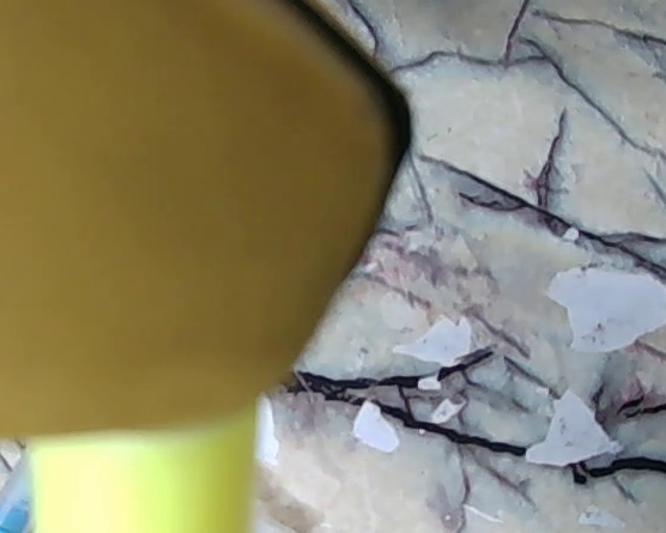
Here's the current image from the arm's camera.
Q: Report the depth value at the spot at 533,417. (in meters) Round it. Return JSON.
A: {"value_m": 0.21}
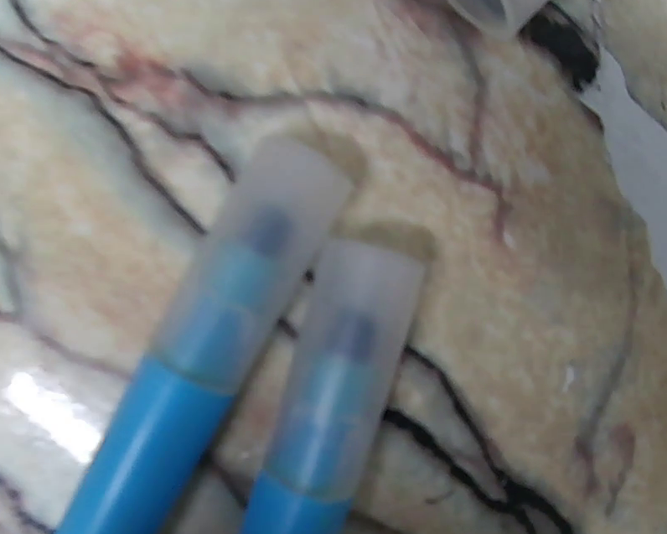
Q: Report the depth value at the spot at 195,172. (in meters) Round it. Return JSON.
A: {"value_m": 0.09}
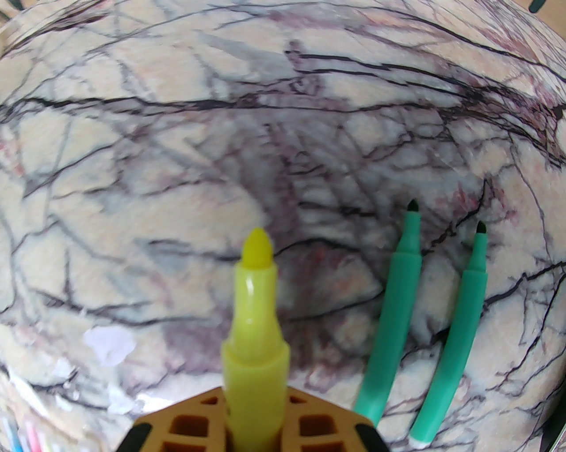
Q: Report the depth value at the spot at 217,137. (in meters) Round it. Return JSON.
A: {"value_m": 0.15}
